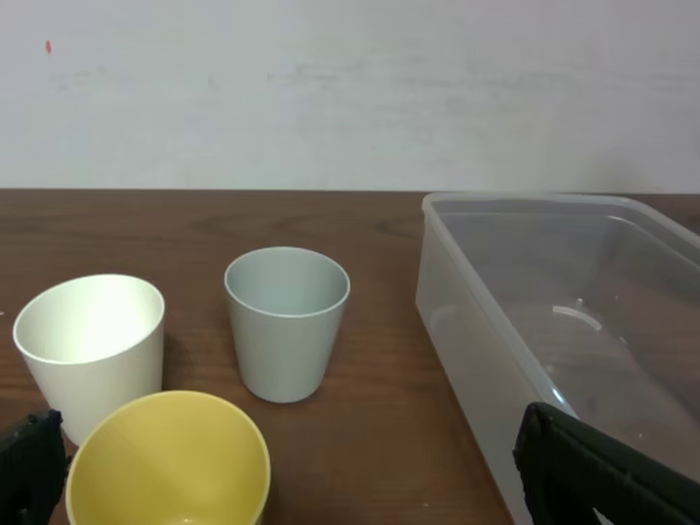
Someone directly in front of the camera, looking back at it, wants to face the yellow cup at (169, 465). Should they turn left or right? right
If I put my fingers on the right side of the white cup at (286, 283), from the camera's view, are they between the white cup at (286, 283) and the yellow cup at (169, 465)? no
